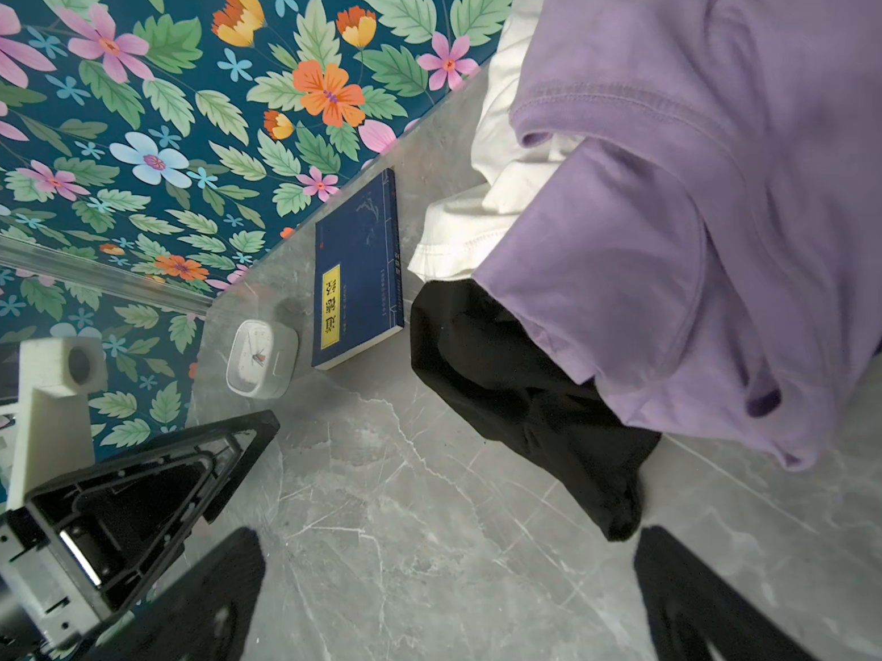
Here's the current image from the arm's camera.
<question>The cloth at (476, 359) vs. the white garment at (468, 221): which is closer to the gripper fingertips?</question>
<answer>The cloth.</answer>
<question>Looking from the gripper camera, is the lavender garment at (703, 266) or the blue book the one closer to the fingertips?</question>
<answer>The lavender garment.</answer>
